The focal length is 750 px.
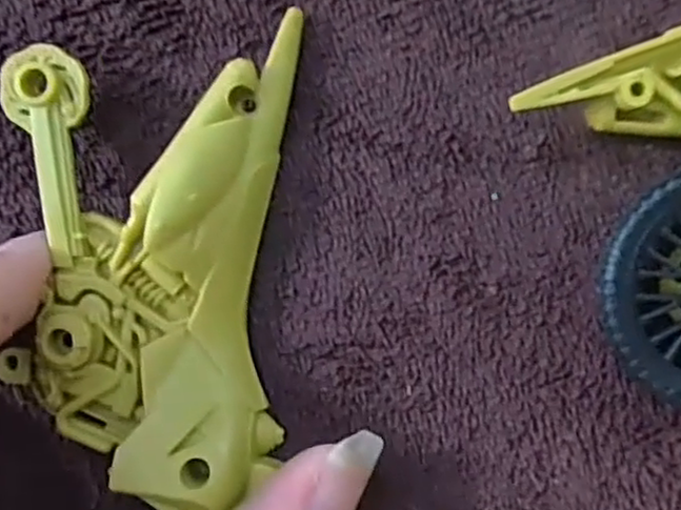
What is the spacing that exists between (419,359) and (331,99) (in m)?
0.046

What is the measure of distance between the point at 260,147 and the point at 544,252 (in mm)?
50

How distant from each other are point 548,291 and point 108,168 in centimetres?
7.8

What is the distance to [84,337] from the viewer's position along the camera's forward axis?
0.122m

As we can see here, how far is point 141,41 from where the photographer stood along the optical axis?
133 mm

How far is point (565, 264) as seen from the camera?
12.3cm

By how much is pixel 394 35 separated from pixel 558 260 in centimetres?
4.6

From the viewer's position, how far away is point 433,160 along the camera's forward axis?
0.126 metres

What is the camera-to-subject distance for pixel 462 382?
0.411 feet

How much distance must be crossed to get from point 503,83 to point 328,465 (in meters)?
0.068

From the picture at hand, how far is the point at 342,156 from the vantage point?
0.128 metres

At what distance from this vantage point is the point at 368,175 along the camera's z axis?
128 mm

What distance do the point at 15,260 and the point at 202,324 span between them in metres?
0.030

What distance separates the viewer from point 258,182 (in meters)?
0.126

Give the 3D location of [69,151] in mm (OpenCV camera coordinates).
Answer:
(-44, -17, 125)

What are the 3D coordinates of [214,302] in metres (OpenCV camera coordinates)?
(-0.021, 0.008, 0.124)

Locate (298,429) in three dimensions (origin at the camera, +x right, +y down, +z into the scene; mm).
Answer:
(-7, 30, 129)

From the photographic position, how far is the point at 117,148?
0.437ft
